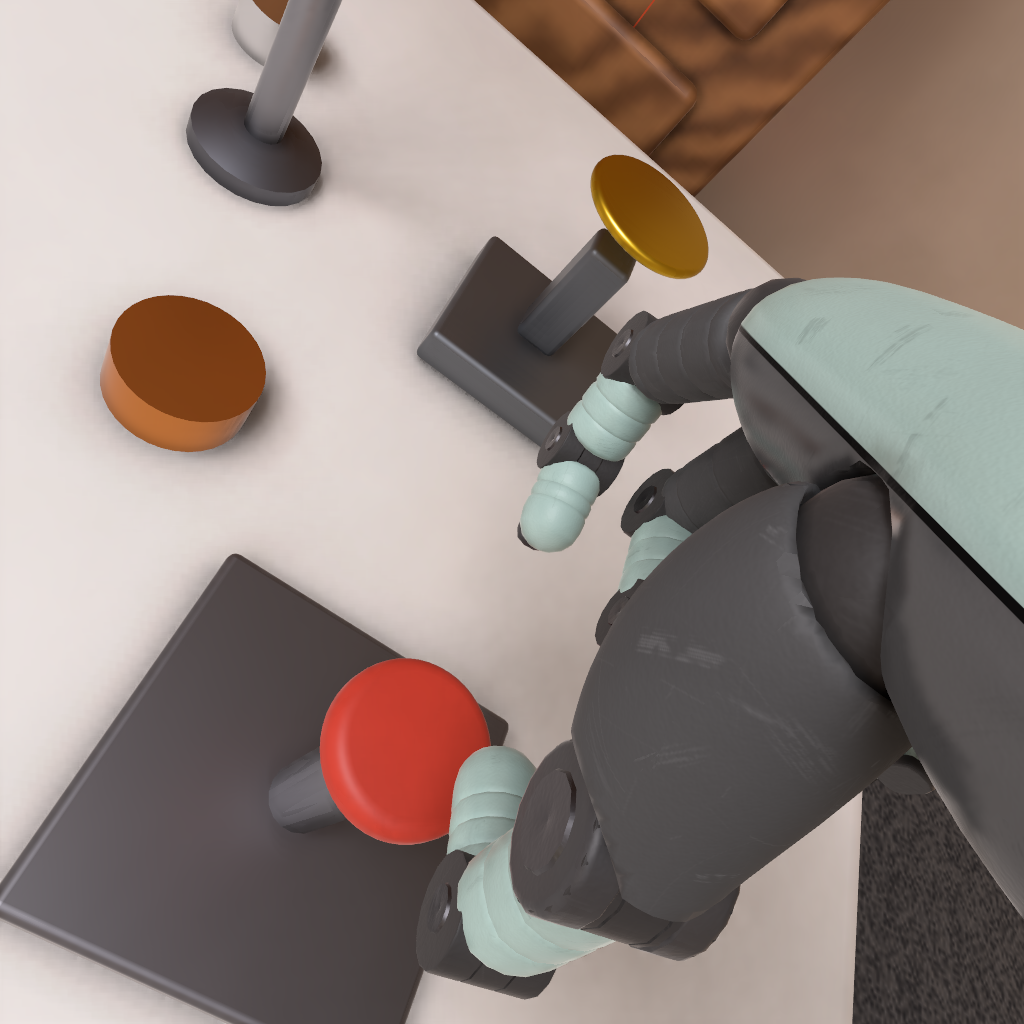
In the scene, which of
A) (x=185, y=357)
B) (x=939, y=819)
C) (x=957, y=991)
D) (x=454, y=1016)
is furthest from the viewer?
(x=939, y=819)

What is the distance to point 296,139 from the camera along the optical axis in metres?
0.341

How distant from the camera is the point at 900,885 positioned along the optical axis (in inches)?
56.49

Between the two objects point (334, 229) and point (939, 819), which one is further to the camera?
point (939, 819)

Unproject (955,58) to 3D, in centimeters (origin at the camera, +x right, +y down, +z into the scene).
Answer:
(51.0, -52.2, 94.1)

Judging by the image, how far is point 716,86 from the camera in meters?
0.567

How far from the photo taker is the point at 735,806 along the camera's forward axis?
0.260 ft

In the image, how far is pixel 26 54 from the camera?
0.303 m

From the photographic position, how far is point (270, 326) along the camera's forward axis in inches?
12.26

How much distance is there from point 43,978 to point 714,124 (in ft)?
1.993

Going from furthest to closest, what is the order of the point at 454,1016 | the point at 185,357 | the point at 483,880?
the point at 185,357
the point at 454,1016
the point at 483,880

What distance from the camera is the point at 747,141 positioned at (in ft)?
1.937

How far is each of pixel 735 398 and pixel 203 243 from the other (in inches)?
10.41

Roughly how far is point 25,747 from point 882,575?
0.220m

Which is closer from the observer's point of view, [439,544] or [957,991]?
[439,544]

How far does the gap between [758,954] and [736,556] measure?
0.965 ft

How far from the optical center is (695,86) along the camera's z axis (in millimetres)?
571

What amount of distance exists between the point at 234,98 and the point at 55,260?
11.1cm

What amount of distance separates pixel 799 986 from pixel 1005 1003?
1.535 metres

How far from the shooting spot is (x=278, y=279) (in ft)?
1.060

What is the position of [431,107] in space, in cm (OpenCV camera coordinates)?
(-4.2, -21.0, 42.5)

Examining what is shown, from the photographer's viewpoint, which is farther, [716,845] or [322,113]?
[322,113]

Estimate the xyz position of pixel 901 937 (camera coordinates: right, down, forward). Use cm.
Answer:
(65.8, 71.9, 138.2)
